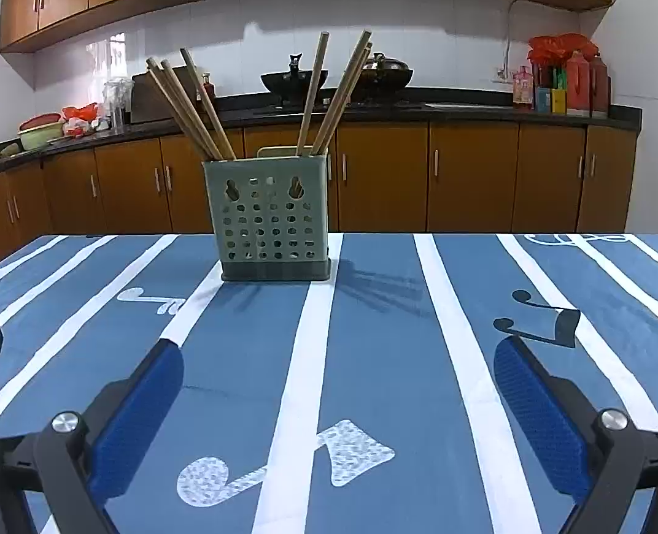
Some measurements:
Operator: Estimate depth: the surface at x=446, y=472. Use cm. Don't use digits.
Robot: twenty centimetres
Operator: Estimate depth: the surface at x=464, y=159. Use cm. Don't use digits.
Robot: one hundred forty-nine centimetres
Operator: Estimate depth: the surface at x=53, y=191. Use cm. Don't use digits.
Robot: one hundred fifty-six centimetres
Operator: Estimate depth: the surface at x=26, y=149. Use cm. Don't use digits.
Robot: one hundred sixty-eight centimetres
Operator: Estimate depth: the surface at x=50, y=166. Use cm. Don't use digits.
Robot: one hundred fifty centimetres
